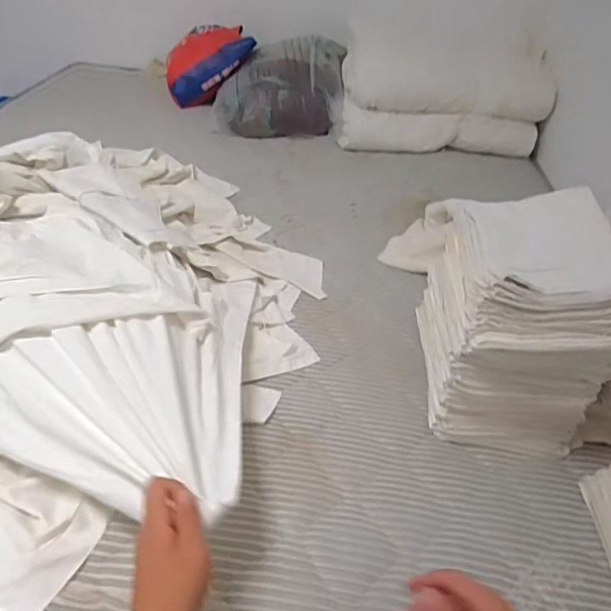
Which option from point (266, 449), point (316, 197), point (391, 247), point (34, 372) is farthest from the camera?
point (316, 197)

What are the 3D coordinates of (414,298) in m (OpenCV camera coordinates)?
(0.218, -0.015, 1.017)

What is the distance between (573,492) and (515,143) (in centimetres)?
109.9

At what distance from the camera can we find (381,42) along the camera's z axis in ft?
4.763

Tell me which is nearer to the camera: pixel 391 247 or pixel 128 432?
pixel 128 432

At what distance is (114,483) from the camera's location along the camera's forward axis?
55.5 cm

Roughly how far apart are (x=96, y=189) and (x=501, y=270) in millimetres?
741

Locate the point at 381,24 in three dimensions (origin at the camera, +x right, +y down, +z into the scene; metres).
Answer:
(0.219, -0.810, 1.454)

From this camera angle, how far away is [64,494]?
616mm

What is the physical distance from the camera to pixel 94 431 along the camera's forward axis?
590 millimetres

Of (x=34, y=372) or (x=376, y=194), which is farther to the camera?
(x=376, y=194)

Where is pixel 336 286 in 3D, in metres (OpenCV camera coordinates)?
(0.065, -0.040, 1.063)

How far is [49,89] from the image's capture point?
5.213 ft

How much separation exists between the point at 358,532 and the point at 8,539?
0.408 metres

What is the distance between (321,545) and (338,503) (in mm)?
66

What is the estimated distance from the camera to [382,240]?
1208 mm

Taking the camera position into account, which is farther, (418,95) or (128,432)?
(418,95)

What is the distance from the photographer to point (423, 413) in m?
0.822

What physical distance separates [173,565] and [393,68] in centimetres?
139.0

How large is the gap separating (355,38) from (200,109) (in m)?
0.538

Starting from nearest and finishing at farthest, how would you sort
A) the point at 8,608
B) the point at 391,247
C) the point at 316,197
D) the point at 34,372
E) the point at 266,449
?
the point at 8,608 < the point at 34,372 < the point at 266,449 < the point at 391,247 < the point at 316,197

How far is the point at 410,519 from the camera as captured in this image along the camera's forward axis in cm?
66.3

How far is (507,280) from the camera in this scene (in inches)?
25.26
